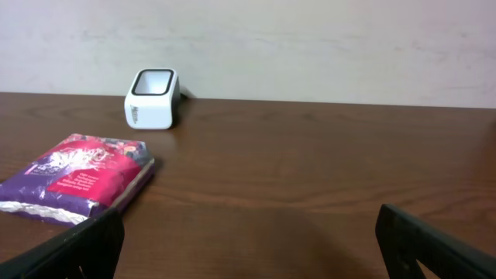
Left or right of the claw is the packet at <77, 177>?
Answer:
Left.
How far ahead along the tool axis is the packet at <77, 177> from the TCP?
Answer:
15.8cm.
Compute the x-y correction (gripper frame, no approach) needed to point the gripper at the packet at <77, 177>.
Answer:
Left 18.5cm and down 8.2cm.
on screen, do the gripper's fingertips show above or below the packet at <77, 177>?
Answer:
Below.
